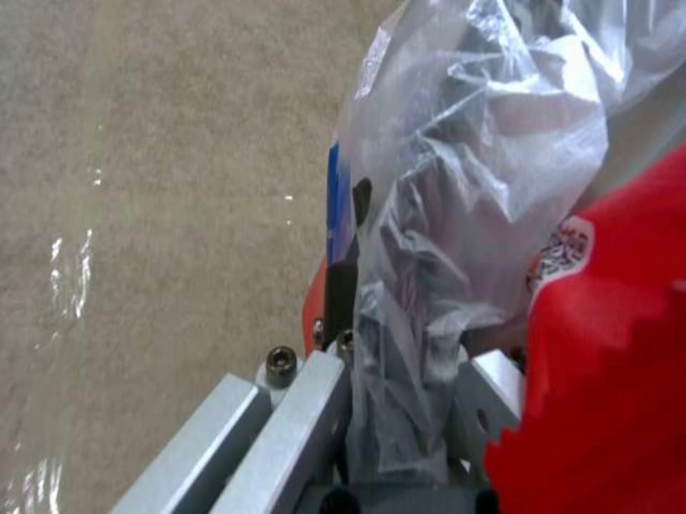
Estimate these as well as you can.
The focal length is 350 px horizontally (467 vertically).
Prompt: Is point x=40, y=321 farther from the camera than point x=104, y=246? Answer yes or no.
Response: no

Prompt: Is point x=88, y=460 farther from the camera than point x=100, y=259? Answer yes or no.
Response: no

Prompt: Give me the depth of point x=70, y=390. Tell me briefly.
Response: I'd say 36.9 cm.

